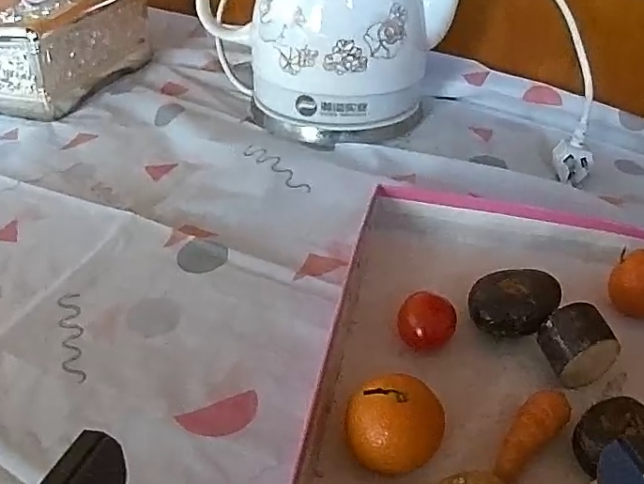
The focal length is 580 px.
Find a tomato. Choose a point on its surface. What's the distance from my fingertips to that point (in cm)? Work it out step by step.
Where the fingertips would meet: pixel (359, 412), depth ≈ 13.1 cm
Tomato: pixel (427, 320), depth ≈ 27.0 cm
Ahead = object depth − fingertip depth = 27.0 − 13.1 = 13.9 cm
Right of the fingertips ≈ 3.2 cm
Down from the fingertips ≈ -0.7 cm
Distance = √(ahead² + right² + down²) = √(13.9² + 3.2² + (-0.7)²) = 14.3 cm
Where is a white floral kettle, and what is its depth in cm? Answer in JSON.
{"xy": [338, 39], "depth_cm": 40.6}
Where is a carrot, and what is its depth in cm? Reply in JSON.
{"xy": [532, 433], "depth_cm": 22.8}
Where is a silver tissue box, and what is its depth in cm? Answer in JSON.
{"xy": [61, 48], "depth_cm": 45.6}
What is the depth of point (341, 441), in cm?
23.6
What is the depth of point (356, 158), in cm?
43.1
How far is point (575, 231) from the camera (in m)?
0.344
